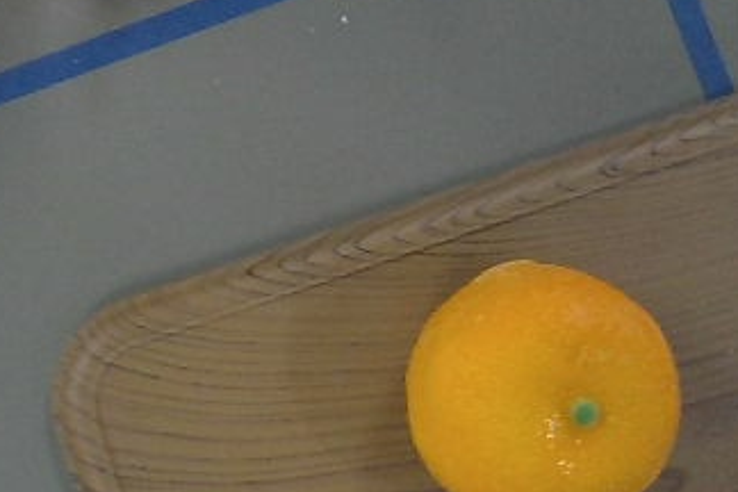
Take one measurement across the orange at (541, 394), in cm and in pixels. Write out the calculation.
True span ≈ 7.2 cm
Edges: (408, 394), (679, 394)
Apparent span = 679 − 408 = 271 px
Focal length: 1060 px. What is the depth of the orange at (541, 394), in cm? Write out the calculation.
Distance = focal length × true span / apparent span = 1060 × 7.2 / 271 = 28.2 cm
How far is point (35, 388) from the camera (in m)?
0.338
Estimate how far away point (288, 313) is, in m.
0.329
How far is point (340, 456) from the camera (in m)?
0.329
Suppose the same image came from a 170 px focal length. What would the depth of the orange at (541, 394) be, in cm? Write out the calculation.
Distance = focal length × true span / apparent span = 170 × 7.2 / 271 = 4.5 cm
